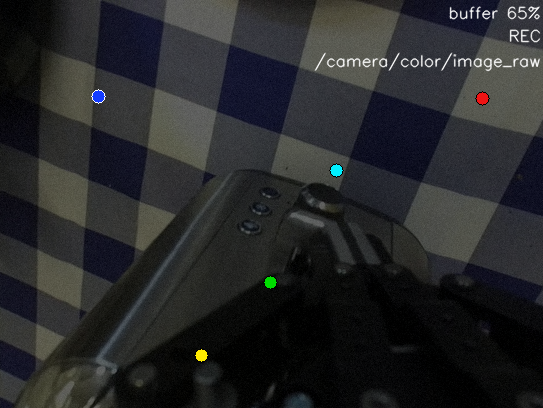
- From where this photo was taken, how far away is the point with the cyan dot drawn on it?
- 10.1 in.
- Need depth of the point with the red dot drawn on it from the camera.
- 8.7 in.
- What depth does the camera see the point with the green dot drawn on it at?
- 4.7 in.
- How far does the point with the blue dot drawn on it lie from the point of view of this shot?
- 11.1 in.
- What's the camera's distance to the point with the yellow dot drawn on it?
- 3.5 in.
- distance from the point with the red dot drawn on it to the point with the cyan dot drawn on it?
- 3.4 in.
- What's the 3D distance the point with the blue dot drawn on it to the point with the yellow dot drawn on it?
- 9.5 in.
